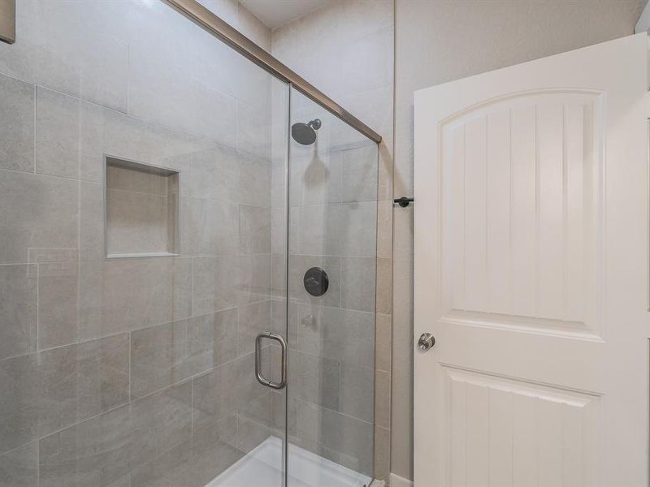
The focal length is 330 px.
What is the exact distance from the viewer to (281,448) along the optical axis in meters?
1.19

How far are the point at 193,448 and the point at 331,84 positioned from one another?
1.72 metres

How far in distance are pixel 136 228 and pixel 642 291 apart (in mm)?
1539

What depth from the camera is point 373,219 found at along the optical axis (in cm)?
157

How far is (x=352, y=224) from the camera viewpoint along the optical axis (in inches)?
57.1

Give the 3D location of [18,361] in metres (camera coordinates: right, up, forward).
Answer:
(-0.73, -0.28, 0.78)

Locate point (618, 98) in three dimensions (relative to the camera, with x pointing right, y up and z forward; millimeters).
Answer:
(941, 465, 1081)

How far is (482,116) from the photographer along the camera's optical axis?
4.23 feet

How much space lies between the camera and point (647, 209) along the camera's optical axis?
1.05 m

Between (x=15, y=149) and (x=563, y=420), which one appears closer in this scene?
(x=15, y=149)

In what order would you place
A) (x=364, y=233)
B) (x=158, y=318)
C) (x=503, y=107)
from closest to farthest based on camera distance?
(x=158, y=318), (x=503, y=107), (x=364, y=233)

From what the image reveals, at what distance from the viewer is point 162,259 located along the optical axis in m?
0.98

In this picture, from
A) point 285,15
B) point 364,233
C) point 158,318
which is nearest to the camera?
point 158,318

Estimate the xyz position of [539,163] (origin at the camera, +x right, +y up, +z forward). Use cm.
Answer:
(76, 28, 119)

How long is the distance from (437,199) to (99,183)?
117cm

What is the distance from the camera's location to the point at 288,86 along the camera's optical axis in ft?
3.59

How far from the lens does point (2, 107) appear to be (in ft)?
2.37

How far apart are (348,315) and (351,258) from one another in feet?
0.83

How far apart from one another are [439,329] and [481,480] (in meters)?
0.57

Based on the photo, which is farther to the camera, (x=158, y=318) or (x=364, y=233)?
(x=364, y=233)

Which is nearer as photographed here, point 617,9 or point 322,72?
point 617,9

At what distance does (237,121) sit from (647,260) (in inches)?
52.8

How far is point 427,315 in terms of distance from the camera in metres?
1.38
